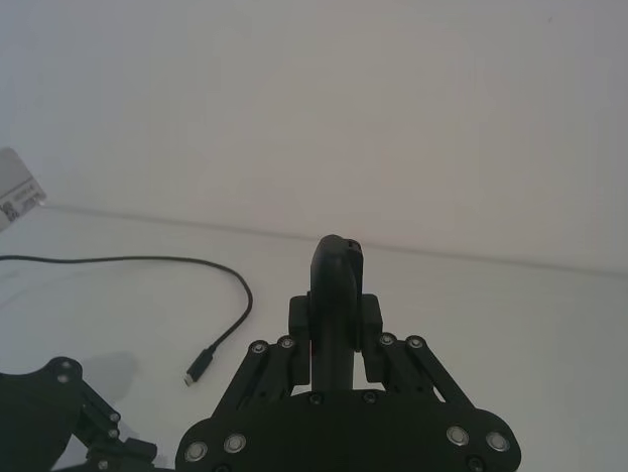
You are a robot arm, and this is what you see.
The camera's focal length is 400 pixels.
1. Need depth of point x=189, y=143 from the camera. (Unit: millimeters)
573
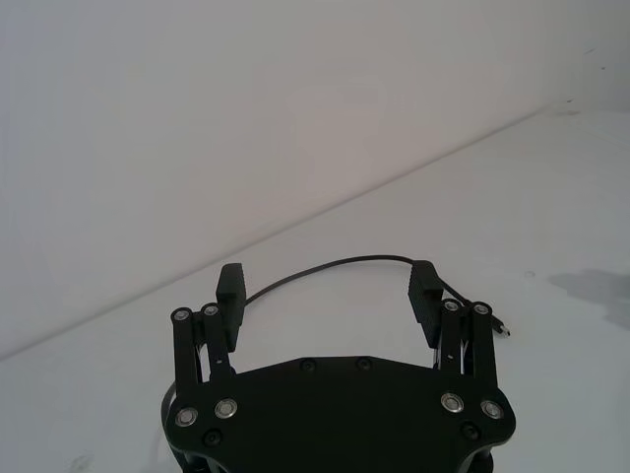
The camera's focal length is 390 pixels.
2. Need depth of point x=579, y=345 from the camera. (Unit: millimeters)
269
